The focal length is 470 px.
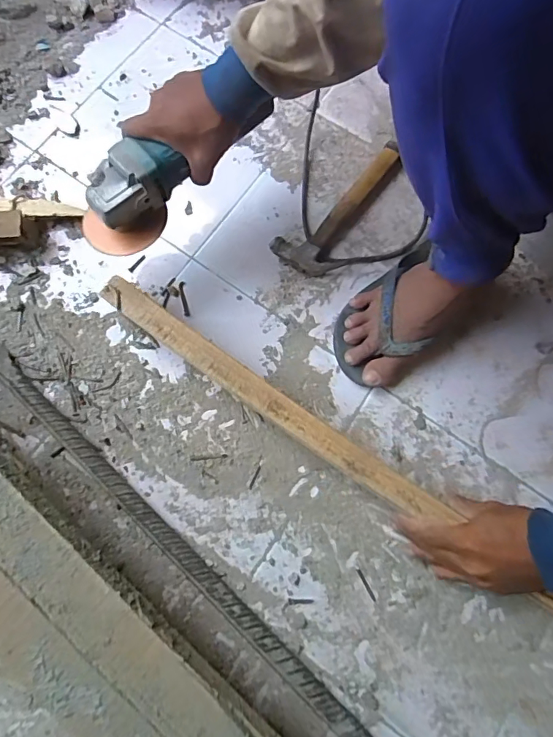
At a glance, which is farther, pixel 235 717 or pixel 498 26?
pixel 235 717

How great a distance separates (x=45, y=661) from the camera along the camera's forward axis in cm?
46.2

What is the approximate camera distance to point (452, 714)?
56.1 cm

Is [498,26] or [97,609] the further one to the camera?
[97,609]

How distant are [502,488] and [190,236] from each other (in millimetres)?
511

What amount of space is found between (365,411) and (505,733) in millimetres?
351

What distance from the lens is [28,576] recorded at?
1.520 feet

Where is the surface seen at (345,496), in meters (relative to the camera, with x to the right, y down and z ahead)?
(0.082, 0.146, 0.595)

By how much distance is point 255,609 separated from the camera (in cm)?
57.7

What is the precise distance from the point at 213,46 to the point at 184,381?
533 millimetres

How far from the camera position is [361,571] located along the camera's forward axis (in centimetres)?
58.0

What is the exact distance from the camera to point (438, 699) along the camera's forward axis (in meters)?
0.562

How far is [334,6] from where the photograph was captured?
34.7 cm

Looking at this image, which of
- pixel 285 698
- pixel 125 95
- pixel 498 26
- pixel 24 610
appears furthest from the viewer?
pixel 125 95

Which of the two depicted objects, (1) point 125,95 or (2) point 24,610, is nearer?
(2) point 24,610

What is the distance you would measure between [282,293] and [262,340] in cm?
7.0

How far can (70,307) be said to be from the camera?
63.1 centimetres

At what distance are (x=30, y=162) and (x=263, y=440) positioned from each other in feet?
1.721

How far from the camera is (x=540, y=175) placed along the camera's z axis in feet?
0.889

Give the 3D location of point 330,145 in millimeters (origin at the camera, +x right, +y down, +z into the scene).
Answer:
(81, -337, 666)

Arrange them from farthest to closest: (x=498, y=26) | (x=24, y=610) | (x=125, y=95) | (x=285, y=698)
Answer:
(x=125, y=95) → (x=285, y=698) → (x=24, y=610) → (x=498, y=26)

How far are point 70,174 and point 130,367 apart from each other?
305 millimetres

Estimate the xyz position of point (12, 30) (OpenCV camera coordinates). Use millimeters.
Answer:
(-408, -524, 660)
